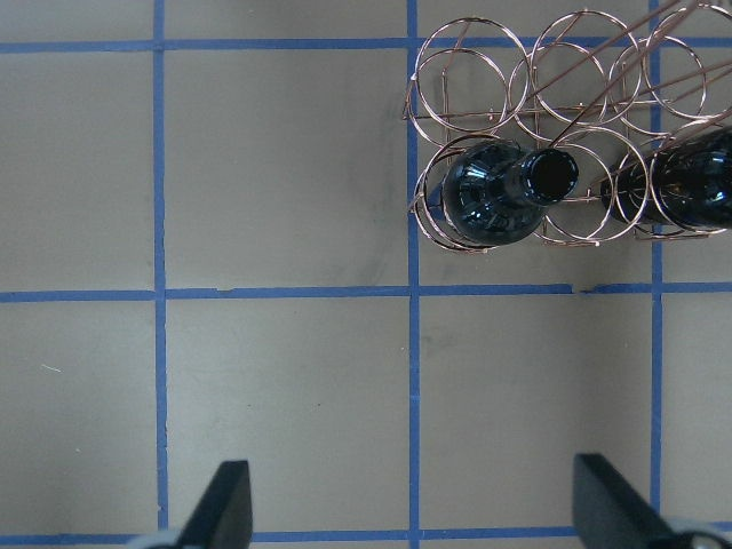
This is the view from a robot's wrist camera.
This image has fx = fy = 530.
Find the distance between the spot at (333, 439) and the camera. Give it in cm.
It's roughly 51.5 cm from the lens.
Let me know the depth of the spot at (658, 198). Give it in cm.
40.1 cm, roughly.
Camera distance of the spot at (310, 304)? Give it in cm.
I'd estimate 51.2 cm.
